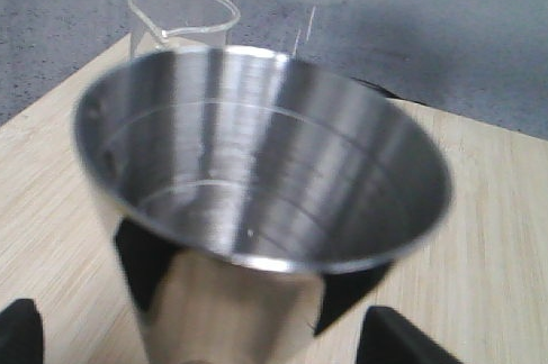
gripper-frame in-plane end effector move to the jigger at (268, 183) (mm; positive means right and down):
11, -39
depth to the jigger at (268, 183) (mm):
93
